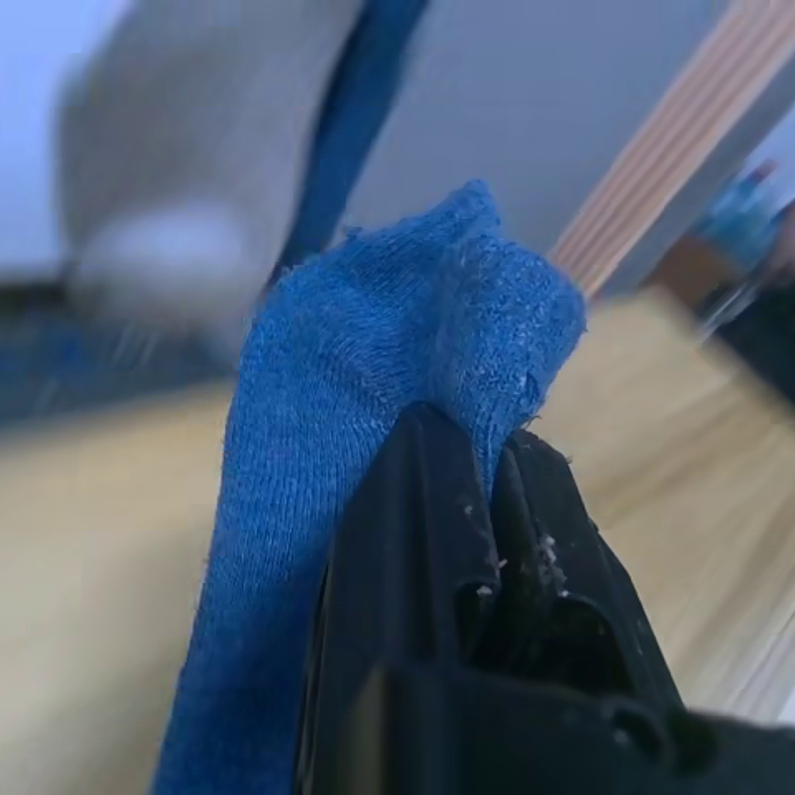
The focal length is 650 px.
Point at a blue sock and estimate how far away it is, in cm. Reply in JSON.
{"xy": [434, 310], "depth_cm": 10.2}
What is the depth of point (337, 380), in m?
0.101
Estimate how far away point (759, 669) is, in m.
0.284
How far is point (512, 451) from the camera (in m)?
0.085
